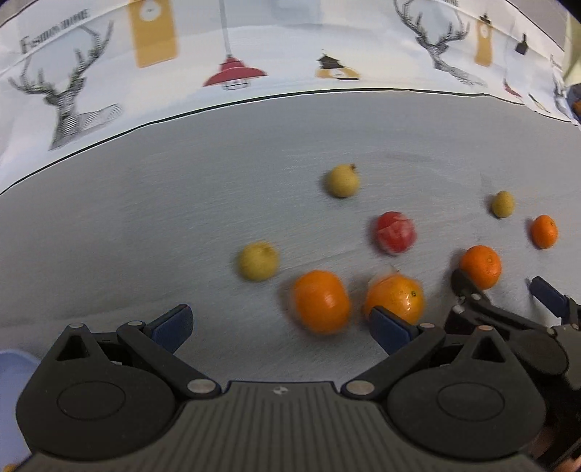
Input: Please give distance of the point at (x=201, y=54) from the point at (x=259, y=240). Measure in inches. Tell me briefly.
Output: That's roughly 11.4 inches.
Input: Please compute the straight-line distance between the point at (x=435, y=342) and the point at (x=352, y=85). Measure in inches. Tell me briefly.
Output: Straight line: 12.8 inches.
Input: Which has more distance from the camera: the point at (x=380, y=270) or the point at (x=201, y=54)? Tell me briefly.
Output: Probably the point at (x=201, y=54).
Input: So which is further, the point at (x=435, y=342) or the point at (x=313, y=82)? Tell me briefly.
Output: The point at (x=313, y=82), by depth.
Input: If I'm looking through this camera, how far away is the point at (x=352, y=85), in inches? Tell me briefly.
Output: 11.7 inches from the camera.
